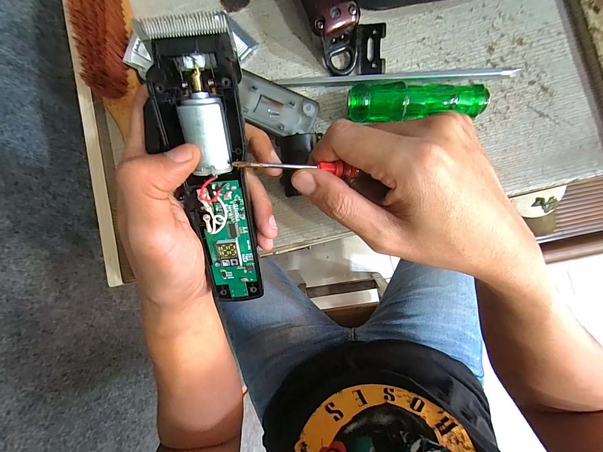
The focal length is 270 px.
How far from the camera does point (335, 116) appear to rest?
215 millimetres

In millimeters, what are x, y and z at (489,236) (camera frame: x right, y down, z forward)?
(105, 6, 152)

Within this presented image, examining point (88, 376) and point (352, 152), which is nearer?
point (352, 152)

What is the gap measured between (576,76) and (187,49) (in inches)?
10.04

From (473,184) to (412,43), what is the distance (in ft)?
0.442

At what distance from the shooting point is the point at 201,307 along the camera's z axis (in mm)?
213

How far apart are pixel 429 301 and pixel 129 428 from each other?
55.8 cm

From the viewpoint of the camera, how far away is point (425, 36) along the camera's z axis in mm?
208

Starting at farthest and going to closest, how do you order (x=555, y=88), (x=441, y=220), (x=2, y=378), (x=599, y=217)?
1. (x=599, y=217)
2. (x=2, y=378)
3. (x=555, y=88)
4. (x=441, y=220)

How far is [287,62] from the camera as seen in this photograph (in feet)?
0.728

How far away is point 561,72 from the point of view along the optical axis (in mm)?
192

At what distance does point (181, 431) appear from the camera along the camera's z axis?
0.284 meters

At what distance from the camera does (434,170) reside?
0.431 ft

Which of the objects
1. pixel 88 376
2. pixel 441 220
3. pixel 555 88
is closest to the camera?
pixel 441 220

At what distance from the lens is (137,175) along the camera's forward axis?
0.415 ft

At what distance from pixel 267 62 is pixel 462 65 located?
0.490ft

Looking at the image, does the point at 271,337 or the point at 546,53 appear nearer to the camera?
the point at 546,53

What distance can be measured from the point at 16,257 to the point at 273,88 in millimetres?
405

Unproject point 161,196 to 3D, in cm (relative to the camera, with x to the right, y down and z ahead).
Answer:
(-7.1, -1.5, 13.7)

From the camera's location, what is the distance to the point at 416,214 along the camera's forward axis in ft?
0.478

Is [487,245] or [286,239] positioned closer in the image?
[487,245]

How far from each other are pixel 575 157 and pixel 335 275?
3.028 ft

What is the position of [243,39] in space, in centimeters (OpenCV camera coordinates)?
(-4.8, -15.3, 22.4)
